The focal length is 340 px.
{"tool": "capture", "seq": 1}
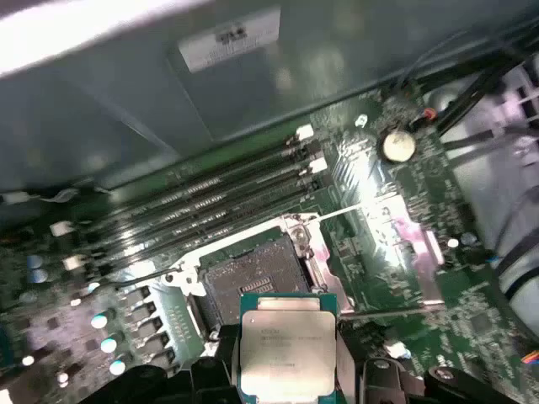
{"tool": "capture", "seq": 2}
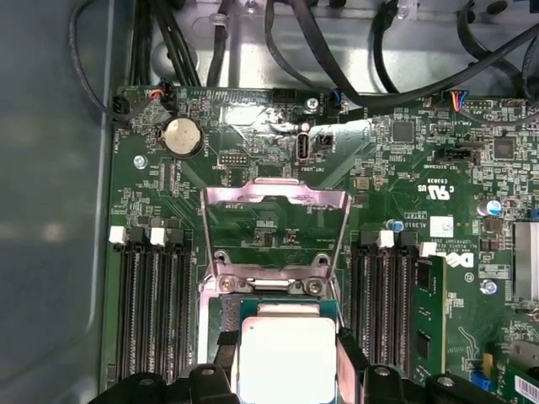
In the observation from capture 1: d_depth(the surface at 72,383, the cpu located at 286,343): 7.3 cm.
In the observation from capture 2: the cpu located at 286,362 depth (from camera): 14.6 cm.
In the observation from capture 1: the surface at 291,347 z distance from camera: 14.8 cm.
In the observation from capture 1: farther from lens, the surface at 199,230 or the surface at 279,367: The surface at 199,230.
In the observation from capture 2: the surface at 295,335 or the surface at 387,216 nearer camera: The surface at 295,335.
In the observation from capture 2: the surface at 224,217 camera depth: 18.4 cm.
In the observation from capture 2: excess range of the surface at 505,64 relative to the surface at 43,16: 5.3 cm.
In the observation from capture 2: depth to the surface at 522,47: 19.1 cm.
